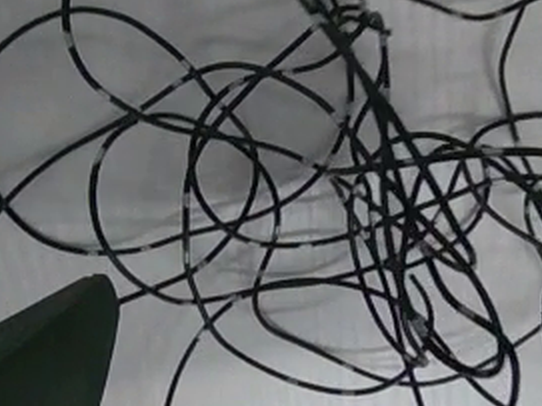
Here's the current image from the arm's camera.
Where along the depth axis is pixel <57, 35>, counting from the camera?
About 17.7 cm from the camera.
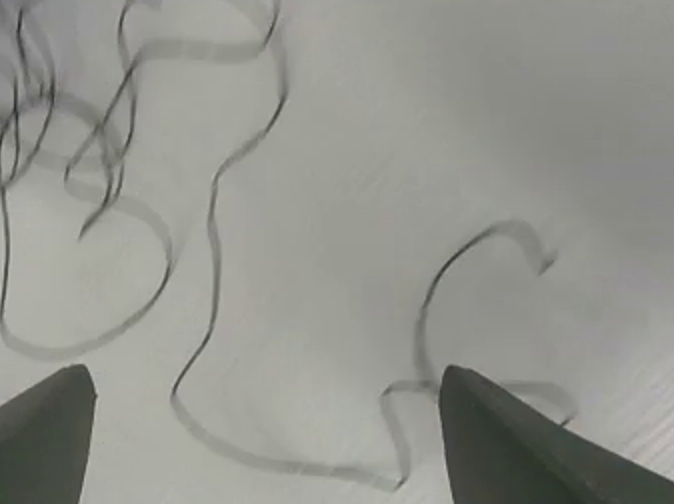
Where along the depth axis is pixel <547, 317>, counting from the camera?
About 32.2 cm from the camera.
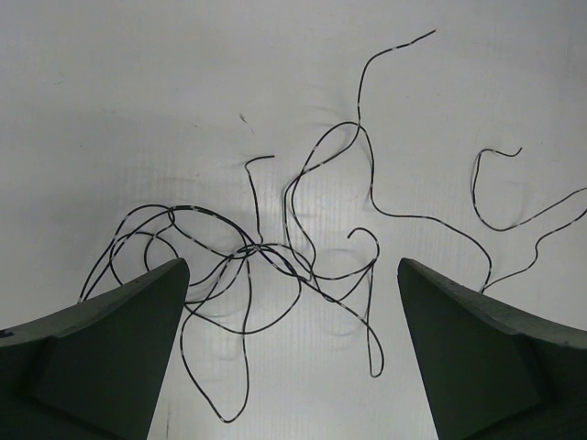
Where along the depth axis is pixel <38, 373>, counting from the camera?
About 6.6 cm from the camera.
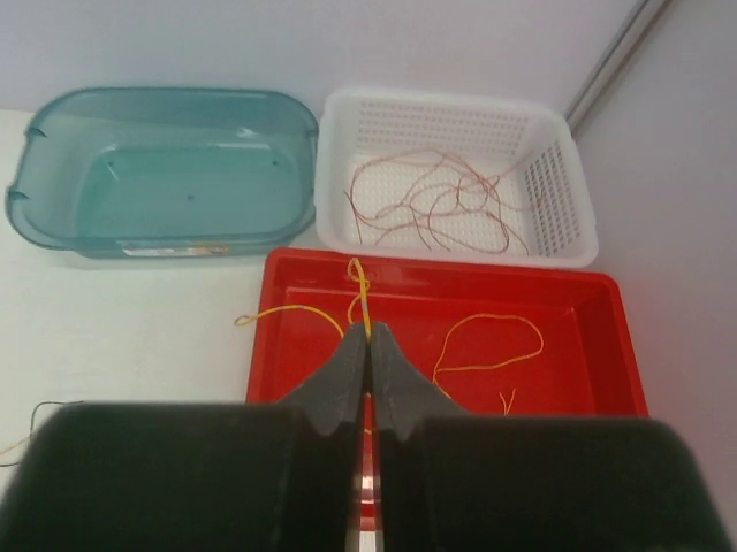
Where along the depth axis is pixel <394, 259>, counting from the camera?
About 54.3 cm from the camera.
